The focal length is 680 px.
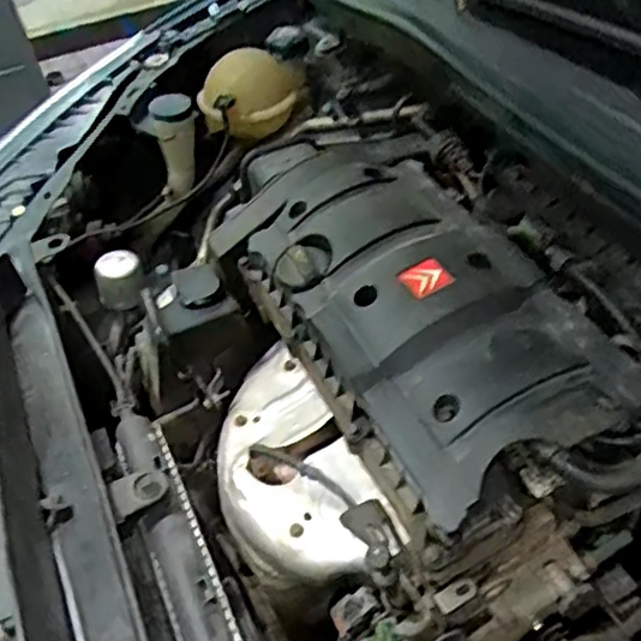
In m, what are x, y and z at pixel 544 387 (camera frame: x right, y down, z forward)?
(0.169, 0.050, 0.511)

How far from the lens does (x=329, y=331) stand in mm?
612

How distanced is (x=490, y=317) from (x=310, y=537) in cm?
26.3

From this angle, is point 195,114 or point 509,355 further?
point 195,114

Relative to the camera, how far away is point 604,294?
1.975ft

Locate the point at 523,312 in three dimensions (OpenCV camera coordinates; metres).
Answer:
(0.171, -0.007, 0.568)

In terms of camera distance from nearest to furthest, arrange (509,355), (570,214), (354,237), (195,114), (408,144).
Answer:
(509,355) → (570,214) → (354,237) → (408,144) → (195,114)

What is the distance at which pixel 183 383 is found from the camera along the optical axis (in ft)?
2.402

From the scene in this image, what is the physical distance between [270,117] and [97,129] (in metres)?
0.244

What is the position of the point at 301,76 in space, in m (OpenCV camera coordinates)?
(-0.027, -0.353, 0.976)

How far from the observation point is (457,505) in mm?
491

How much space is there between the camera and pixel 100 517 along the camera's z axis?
549mm

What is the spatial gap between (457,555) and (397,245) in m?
0.281

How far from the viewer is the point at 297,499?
0.655 meters

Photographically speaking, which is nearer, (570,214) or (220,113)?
(570,214)

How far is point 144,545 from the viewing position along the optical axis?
0.588 m

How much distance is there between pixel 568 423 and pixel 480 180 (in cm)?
29.2

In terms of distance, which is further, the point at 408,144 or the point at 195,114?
the point at 195,114

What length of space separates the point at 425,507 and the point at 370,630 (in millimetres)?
119

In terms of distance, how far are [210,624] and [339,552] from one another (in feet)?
0.460

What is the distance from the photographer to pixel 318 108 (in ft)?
3.260

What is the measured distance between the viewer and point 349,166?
74.1 centimetres

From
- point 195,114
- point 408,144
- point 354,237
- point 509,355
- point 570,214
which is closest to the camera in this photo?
point 509,355
